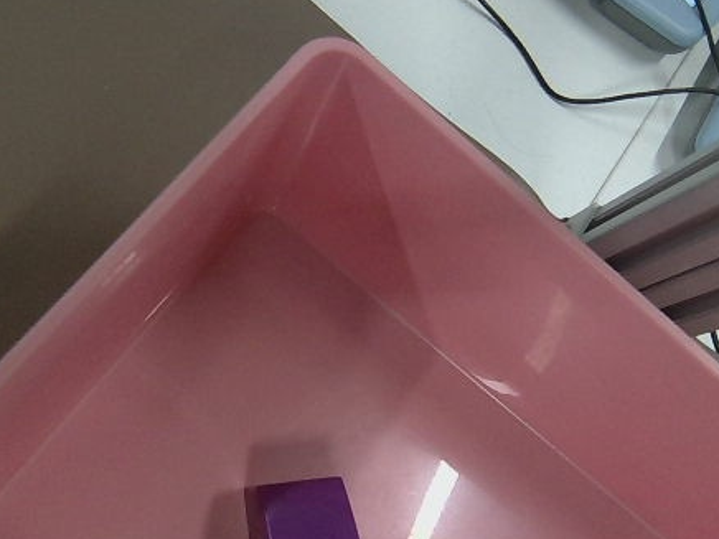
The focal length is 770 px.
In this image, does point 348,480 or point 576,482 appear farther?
point 576,482

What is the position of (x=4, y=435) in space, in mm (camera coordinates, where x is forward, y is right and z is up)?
(204, -96, -45)

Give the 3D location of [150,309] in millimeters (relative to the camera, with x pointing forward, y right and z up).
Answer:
(272, -74, -14)

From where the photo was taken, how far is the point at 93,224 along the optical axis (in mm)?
286

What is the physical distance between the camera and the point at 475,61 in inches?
20.30

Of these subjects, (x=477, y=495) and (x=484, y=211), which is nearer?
(x=484, y=211)

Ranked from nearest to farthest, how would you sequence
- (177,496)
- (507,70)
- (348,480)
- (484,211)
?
(484,211)
(177,496)
(348,480)
(507,70)

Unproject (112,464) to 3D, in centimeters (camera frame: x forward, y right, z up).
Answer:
(26.1, -8.5, -6.7)

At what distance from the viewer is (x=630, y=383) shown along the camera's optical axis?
10.36 inches

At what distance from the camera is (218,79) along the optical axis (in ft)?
1.060

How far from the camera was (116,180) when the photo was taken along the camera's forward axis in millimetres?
294

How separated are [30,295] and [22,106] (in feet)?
0.243

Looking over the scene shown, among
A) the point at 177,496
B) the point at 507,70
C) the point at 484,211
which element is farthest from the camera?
the point at 507,70

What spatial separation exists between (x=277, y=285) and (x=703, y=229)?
15.9 cm

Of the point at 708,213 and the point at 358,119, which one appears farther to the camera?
the point at 708,213

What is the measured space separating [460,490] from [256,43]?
206mm

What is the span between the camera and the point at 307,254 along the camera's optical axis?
1.016ft

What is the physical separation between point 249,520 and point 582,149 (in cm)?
36.1

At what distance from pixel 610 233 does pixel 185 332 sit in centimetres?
17.0

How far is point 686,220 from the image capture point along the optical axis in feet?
0.911

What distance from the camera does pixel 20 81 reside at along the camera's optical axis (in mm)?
294

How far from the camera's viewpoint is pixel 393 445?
11.75 inches
